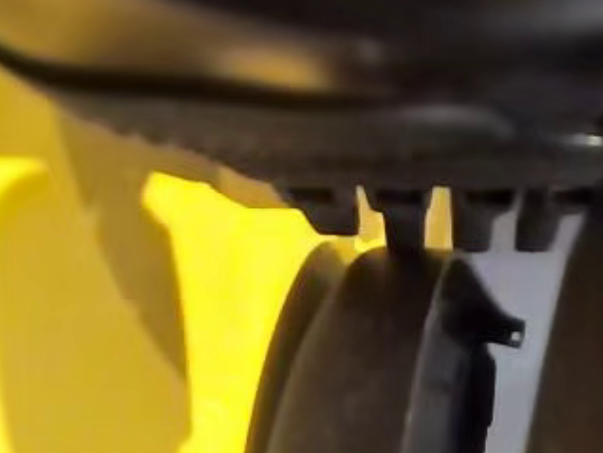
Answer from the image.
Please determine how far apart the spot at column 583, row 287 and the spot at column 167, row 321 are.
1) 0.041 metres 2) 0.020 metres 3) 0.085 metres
3
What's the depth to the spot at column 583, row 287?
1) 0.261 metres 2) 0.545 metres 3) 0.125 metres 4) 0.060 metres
4
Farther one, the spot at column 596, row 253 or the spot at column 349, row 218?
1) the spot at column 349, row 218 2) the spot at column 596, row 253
1
